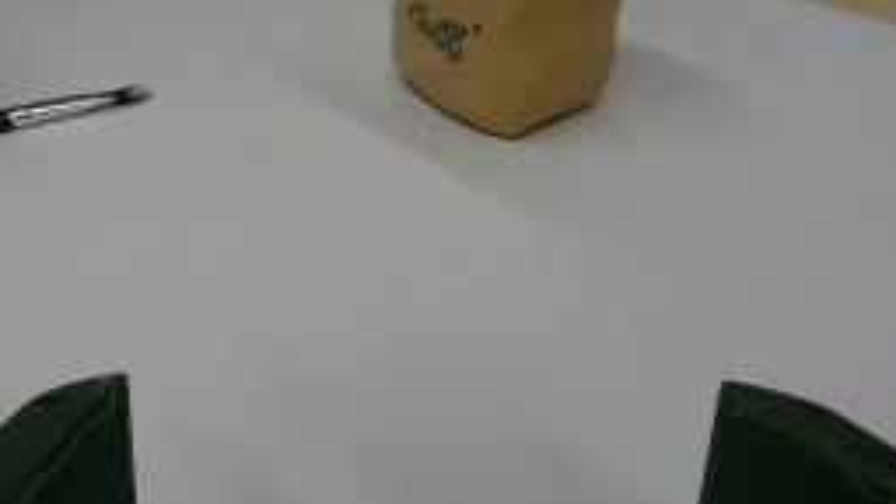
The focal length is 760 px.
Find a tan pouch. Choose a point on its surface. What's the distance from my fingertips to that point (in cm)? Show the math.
Where the fingertips would meet: pixel (402, 404), depth ≈ 11.2 cm
Tan pouch: pixel (505, 5), depth ≈ 24.4 cm
Ahead = object depth - fingertip depth = 24.4 - 11.2 = 13.2 cm
Right of the fingertips ≈ 4.4 cm
Down from the fingertips ≈ -12.1 cm
Distance = √(ahead² + right² + down²) = √(13.2² + 4.4² + (-12.1)²) = 18.4 cm
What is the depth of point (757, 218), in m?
0.241
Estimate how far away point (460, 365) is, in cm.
20.4
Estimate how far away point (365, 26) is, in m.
0.344
